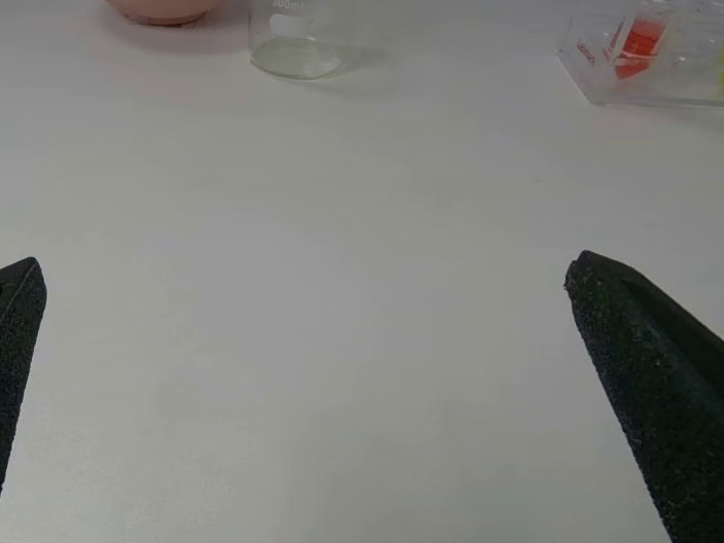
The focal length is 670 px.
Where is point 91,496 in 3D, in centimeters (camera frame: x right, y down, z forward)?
(-9.3, 7.7, 21.4)

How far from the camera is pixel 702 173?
435 millimetres

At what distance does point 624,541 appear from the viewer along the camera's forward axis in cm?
23.9

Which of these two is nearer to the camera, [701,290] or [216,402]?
[216,402]

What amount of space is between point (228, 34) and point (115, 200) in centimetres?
22.9

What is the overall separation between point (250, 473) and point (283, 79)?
31.1 cm

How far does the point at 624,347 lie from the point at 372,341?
186mm

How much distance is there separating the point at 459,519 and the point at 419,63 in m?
0.363

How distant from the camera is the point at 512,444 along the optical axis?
0.859 feet

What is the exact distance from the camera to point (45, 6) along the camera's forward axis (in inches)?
20.42

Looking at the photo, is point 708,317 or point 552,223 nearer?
point 708,317

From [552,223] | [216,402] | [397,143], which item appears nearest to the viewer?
[216,402]

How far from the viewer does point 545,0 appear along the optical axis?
2.101 feet

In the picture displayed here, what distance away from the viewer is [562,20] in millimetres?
608

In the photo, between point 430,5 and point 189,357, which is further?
point 430,5

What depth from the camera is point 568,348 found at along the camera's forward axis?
12.09 inches

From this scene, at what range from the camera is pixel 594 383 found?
29.3cm

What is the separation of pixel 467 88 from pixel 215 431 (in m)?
0.331

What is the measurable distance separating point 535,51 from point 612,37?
0.056m

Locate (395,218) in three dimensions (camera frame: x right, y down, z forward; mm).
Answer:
(16, -28, 362)

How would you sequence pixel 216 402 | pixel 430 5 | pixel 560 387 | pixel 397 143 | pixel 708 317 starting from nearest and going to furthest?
pixel 216 402 → pixel 560 387 → pixel 708 317 → pixel 397 143 → pixel 430 5

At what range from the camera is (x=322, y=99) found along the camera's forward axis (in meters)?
0.451

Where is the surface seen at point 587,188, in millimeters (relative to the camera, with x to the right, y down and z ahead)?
(127, -47, 409)
